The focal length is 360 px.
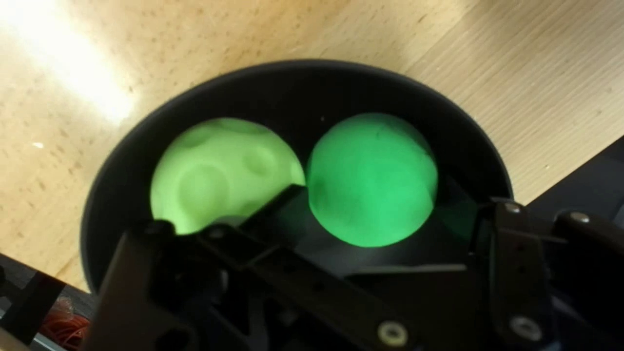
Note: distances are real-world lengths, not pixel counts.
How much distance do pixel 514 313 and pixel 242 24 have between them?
14.4 centimetres

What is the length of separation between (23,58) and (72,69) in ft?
0.063

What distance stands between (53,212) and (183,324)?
0.161 metres

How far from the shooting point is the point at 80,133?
171 mm

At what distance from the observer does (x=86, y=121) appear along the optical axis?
16.9 centimetres

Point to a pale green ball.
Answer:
[229, 156]

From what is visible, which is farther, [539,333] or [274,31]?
[274,31]

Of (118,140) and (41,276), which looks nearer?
(118,140)

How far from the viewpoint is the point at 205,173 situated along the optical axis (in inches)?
5.71

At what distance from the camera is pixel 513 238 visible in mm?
95

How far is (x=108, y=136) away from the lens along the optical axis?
174 millimetres

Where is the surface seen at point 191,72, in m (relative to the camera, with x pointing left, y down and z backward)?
(0.055, -0.048, -0.163)

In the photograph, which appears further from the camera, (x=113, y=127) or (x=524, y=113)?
(x=524, y=113)

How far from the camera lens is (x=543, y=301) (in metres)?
0.074

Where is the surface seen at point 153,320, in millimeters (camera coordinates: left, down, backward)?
(34, 30, -76)

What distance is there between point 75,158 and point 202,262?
119 mm

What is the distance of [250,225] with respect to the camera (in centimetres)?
11.5

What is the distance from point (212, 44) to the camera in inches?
6.22
